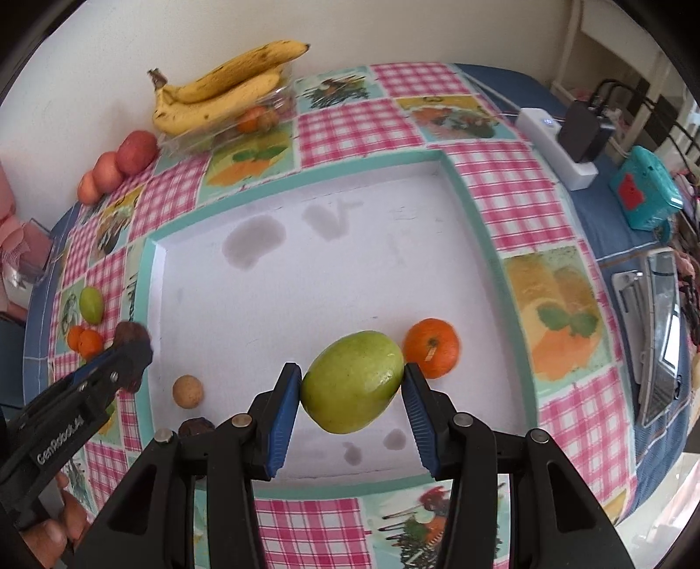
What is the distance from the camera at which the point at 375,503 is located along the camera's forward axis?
14.7 centimetres

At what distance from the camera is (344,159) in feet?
0.749

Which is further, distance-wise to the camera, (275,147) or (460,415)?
(275,147)

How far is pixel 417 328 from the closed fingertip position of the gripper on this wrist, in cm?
5.2

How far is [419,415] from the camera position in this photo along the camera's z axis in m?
0.090

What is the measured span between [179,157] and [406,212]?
34.4 centimetres

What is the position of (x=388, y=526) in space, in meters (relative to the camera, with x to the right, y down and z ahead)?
(0.028, 0.160, 0.138)

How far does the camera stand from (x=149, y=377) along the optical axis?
183 millimetres

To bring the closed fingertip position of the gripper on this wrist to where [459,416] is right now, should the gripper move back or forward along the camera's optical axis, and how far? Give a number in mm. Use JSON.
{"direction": "back", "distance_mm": 52}

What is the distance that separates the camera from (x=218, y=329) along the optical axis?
0.653 feet

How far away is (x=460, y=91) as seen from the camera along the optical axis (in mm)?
264

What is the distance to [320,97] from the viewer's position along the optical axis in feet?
0.949

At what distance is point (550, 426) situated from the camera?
14.4 centimetres

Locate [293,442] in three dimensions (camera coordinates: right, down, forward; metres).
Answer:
(-0.039, 0.100, 0.167)

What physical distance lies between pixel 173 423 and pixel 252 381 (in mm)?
96

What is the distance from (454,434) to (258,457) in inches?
2.35

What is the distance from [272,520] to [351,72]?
0.543 m

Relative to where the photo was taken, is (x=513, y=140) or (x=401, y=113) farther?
(x=401, y=113)

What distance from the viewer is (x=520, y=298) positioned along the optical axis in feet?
0.579

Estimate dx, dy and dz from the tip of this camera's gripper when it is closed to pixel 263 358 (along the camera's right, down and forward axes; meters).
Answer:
(-0.064, 0.006, 0.058)

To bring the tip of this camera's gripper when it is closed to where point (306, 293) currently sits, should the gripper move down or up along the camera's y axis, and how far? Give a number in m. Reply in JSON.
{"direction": "up", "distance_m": 0.042}

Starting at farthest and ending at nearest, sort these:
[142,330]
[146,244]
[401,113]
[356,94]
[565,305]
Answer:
[356,94]
[401,113]
[146,244]
[565,305]
[142,330]

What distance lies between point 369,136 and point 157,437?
28.6 cm

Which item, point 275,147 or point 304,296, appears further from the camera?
point 275,147

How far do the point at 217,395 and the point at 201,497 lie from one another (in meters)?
0.101

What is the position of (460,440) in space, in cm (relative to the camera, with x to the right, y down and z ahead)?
(3.4, 4.3, 6.9)

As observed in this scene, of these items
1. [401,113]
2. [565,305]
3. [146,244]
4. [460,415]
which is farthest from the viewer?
[401,113]
